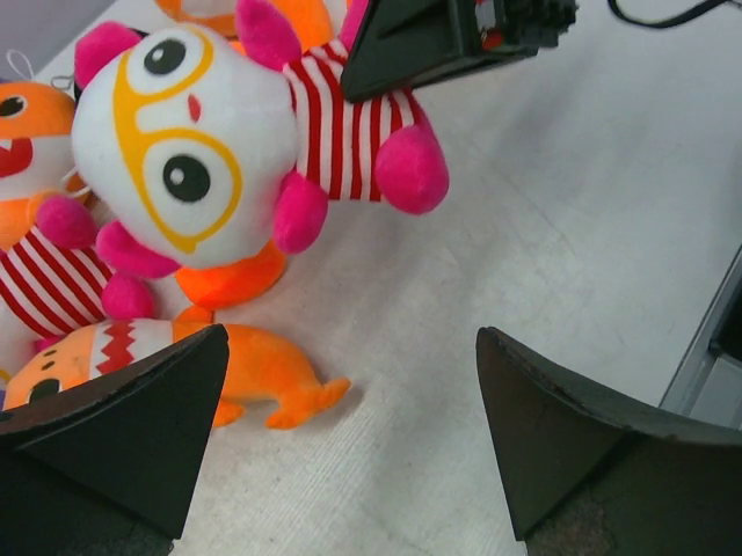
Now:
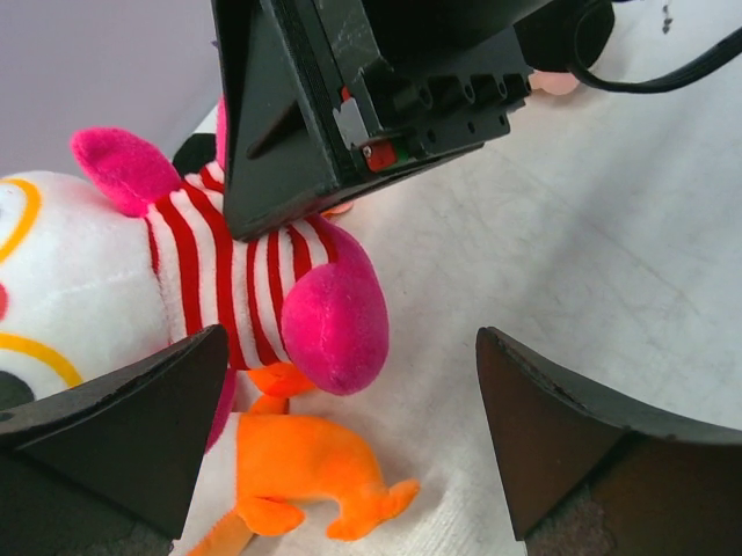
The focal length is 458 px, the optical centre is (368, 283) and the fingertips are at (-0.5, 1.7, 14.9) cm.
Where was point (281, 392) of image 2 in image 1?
[212, 303]
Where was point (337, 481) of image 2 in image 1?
[276, 380]
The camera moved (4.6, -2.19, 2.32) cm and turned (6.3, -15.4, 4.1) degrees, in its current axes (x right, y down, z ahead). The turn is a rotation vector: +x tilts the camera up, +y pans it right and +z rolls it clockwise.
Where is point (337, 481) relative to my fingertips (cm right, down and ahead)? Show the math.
Match in image 1: (276, 380)
Lens distortion: small
With the camera's turn undone = (276, 380) rotated by (-6.3, 15.4, -4.1) degrees = (409, 434)
Shift in x = 409 - 337 = 72 px
Pixels from centre = 409 - 368 = 41 px
Depth = (focal length × move right - pixels from centre × move ahead) / shift = (458 × 4.6 - 41 × 2.32) / 72 = (2106.8 - 95.12) / 72 = 2011.68 / 72 = 27.9 cm
Right of the camera = (x - centre x) × depth / focal length = (337 - 368) × 27.9 / 458 = -1.9 cm
Down from the camera = (y - centre y) × depth / focal length = (481 - 283) × 27.9 / 458 = 12.1 cm
Offset = (right, down, depth) - fingertips = (-1.9, 12.1, 27.9) - (-0.5, 1.7, 14.9) = (-1.4, 10.4, 13.0) cm
Would the fingertips close on that exact spot? no
